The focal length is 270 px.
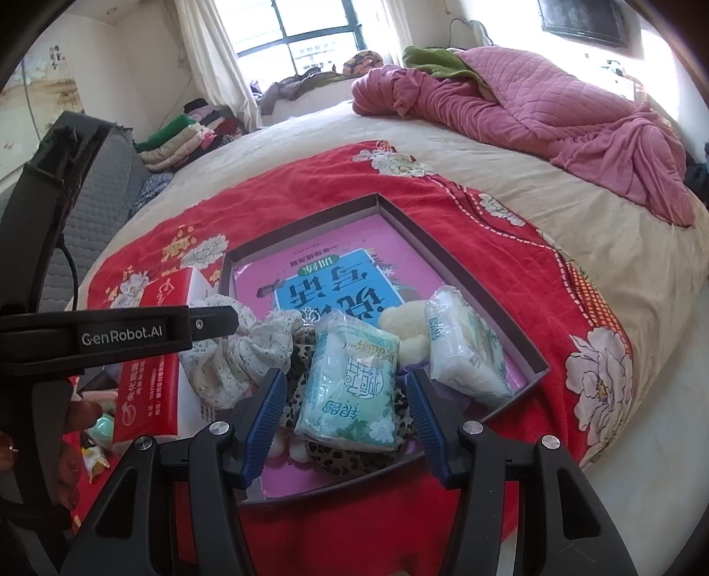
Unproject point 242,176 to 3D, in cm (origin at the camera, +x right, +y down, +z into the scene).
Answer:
(-32.2, -38.1, 71.7)

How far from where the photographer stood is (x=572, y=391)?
150mm

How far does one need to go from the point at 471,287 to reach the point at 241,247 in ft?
0.925

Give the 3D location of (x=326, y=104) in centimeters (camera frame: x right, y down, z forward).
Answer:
(-23.7, -205.0, 228.1)

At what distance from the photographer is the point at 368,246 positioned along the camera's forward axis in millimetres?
318

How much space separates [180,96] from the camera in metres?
1.661

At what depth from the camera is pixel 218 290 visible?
11.10 inches

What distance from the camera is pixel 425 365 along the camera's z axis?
0.164m

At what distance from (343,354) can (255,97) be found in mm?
3002

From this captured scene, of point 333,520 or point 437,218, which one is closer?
point 333,520

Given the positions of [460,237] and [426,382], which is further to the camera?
[460,237]

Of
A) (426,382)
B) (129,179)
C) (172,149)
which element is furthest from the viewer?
(172,149)

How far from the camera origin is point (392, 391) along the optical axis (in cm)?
14.4

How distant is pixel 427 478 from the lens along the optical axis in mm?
143

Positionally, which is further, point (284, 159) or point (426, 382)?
point (284, 159)

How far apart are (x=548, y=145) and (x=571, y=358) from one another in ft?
1.680

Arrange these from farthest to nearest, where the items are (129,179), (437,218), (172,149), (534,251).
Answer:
(172,149), (129,179), (437,218), (534,251)

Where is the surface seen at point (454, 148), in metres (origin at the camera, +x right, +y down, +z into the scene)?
(0.244, -0.359, 0.529)

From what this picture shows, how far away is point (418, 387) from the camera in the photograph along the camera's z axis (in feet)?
0.331

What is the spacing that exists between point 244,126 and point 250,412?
2.699m

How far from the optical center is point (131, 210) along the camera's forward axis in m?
1.058

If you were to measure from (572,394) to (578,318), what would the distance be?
0.248ft

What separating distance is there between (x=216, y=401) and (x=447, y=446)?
13.0 centimetres
